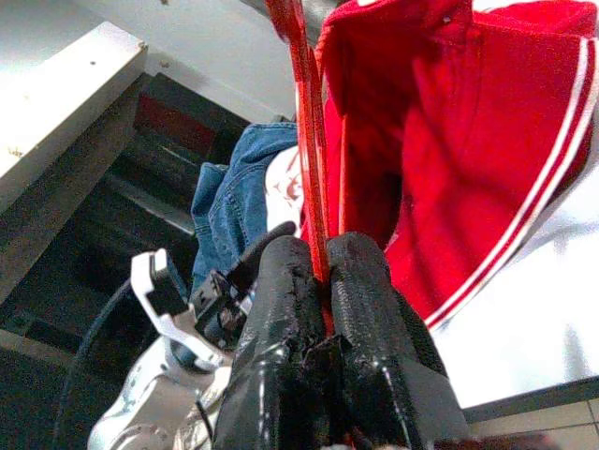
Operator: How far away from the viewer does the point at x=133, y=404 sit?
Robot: About 0.302 metres from the camera.
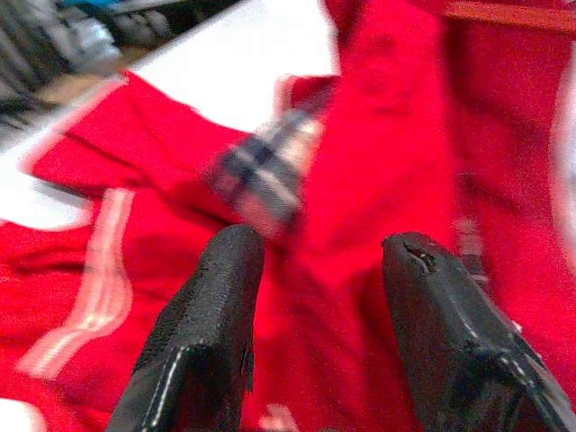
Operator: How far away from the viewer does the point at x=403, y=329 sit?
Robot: About 0.081 metres from the camera.
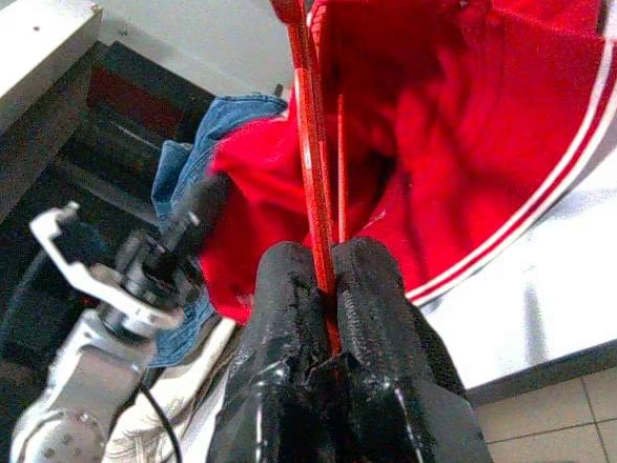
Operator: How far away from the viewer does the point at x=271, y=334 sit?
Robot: About 0.065 metres from the camera.
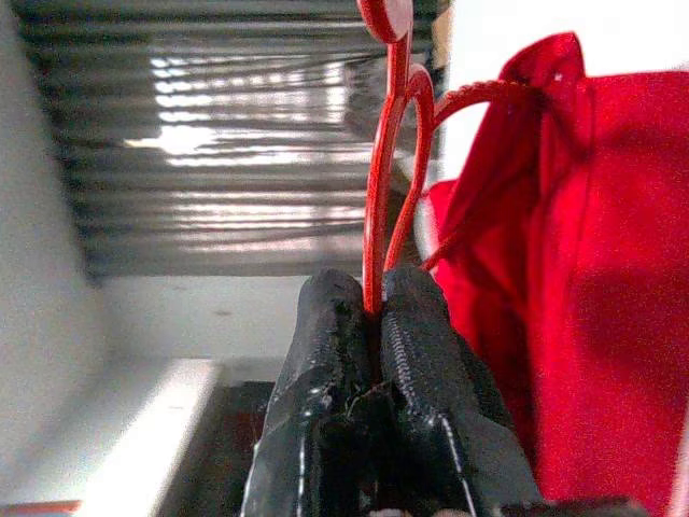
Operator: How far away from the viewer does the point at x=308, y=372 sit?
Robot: About 0.064 metres from the camera.
